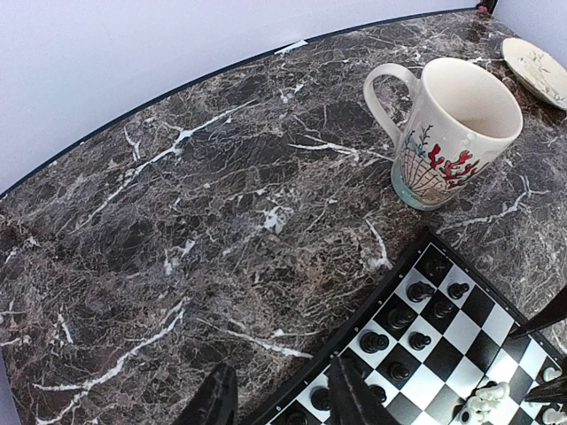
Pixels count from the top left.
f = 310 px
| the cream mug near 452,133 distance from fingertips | 19 cm |
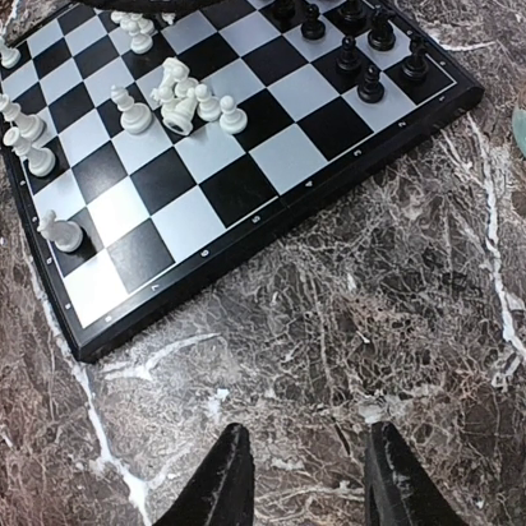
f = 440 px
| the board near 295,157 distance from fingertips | 17 cm |
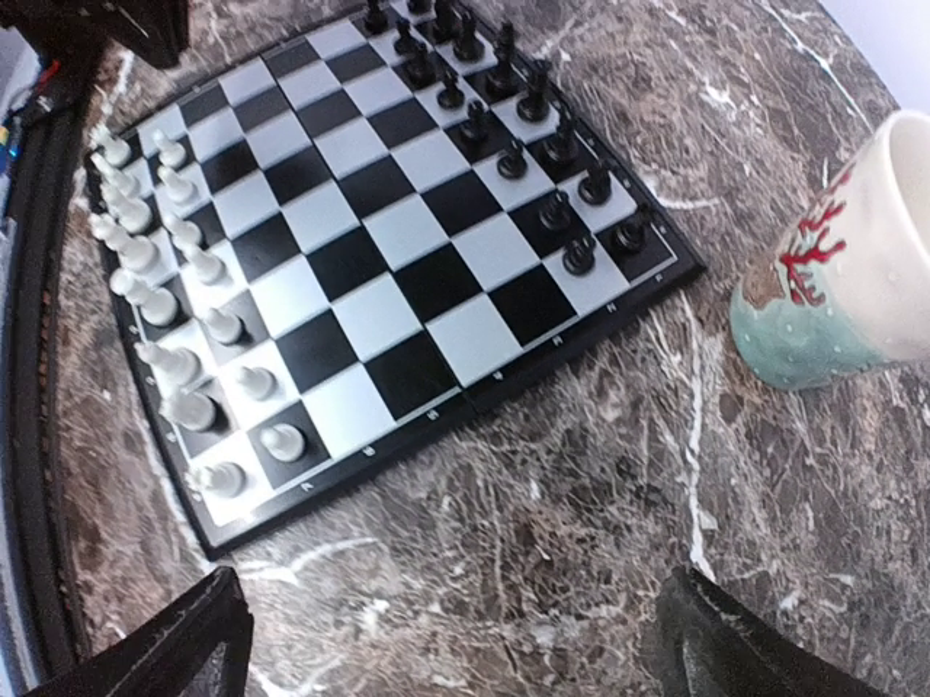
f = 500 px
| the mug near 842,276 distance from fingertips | 17 cm |
